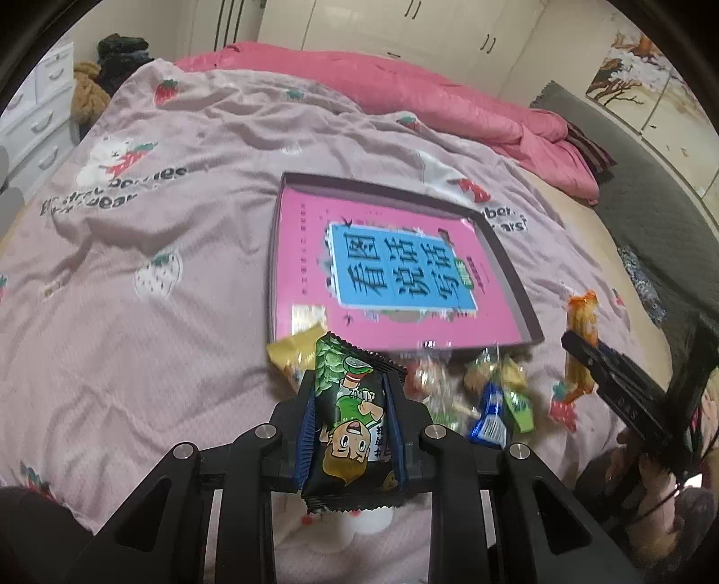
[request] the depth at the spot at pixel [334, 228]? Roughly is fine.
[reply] The spot at pixel [334, 228] sits about 31 centimetres away.
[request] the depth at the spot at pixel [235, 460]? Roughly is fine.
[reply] The spot at pixel [235, 460] sits about 6 centimetres away.
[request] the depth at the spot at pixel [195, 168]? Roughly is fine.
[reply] The spot at pixel [195, 168] sits about 28 centimetres away.
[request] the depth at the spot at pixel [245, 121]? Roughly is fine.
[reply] The spot at pixel [245, 121] sits about 33 centimetres away.
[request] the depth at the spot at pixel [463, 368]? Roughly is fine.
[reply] The spot at pixel [463, 368] sits about 25 centimetres away.
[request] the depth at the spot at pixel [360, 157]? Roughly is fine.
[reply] The spot at pixel [360, 157] sits about 40 centimetres away.
